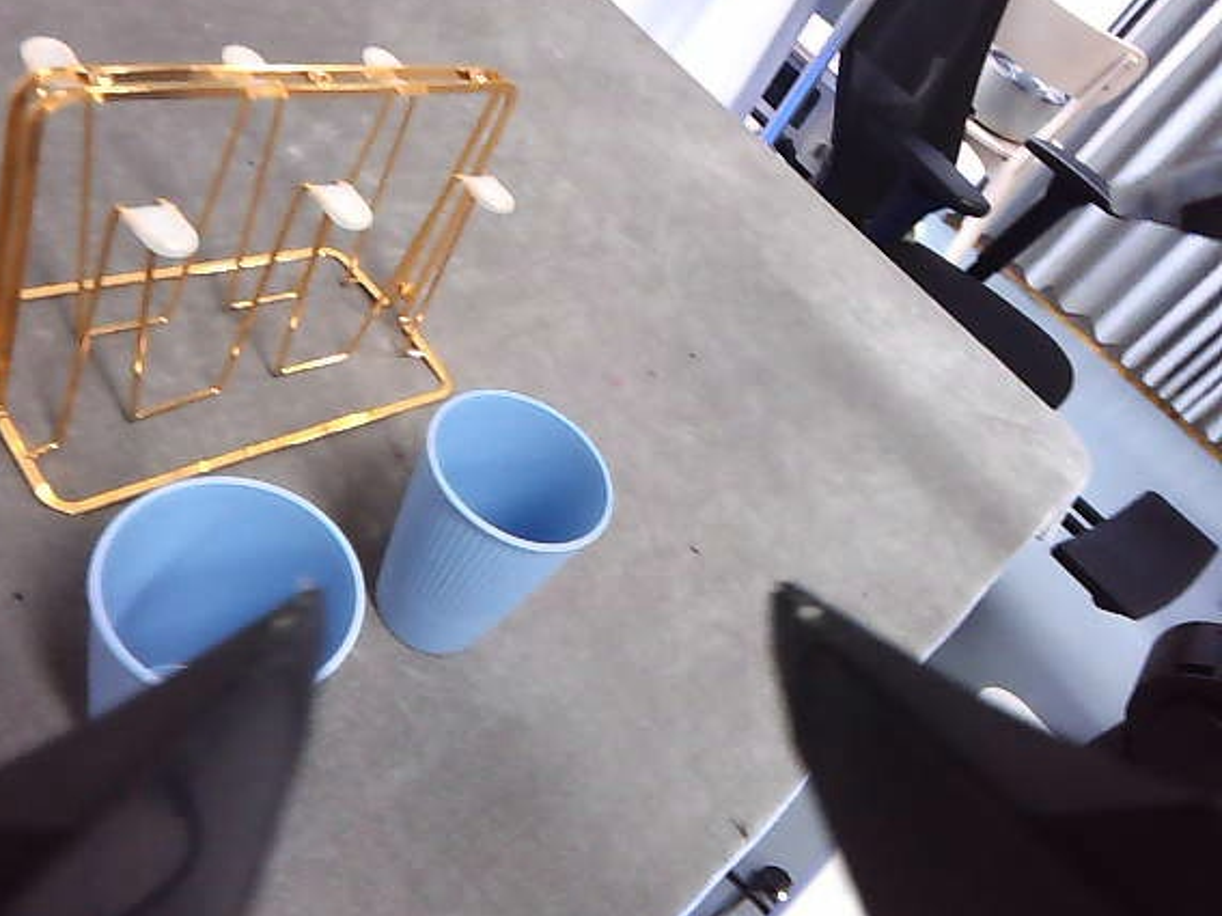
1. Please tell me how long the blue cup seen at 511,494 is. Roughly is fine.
about 5 inches
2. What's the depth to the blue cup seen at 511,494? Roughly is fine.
about 18 inches
